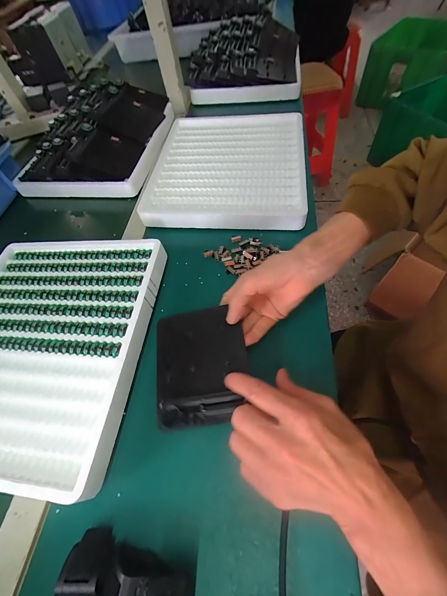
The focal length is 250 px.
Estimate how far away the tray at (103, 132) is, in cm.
57.5
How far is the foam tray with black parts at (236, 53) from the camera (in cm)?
69.2
